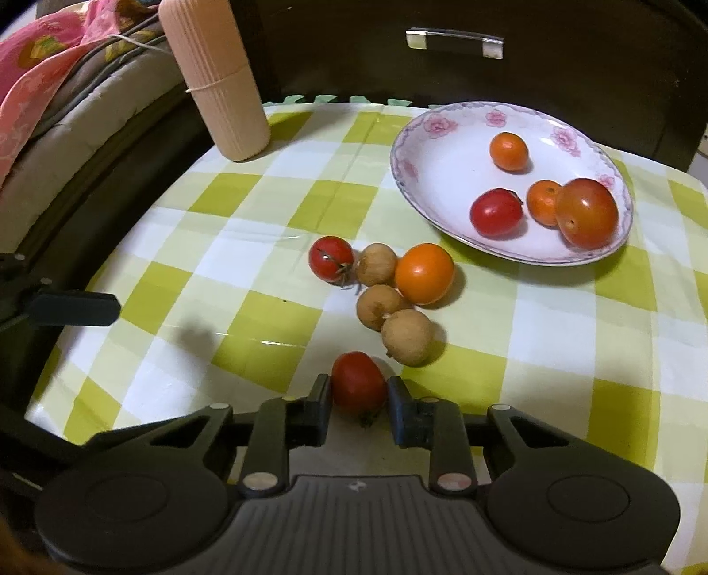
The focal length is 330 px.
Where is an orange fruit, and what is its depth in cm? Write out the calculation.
Pixel: (424, 273)
Endpoints: (403, 296), (448, 253)
Span in pixels = sqrt((448 - 403)^2 + (296 - 253)^2) = 62 px
Actual span: about 3.4 cm
Depth = focal length * actual span / span in pixels = 330 * 3.4 / 62 = 18.1 cm
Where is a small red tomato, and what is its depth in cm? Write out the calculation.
Pixel: (357, 382)
Endpoints: (342, 410), (374, 361)
Span in pixels = sqrt((374 - 342)^2 + (410 - 361)^2) = 59 px
Actual span: about 2.6 cm
Depth = focal length * actual span / span in pixels = 330 * 2.6 / 59 = 14.5 cm
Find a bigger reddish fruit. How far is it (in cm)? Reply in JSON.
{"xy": [586, 211], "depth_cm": 14.5}
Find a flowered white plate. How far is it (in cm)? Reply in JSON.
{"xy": [442, 176], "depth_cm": 22.8}
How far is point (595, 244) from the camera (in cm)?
15.1
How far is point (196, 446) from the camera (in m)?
0.06
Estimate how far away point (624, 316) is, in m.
0.16
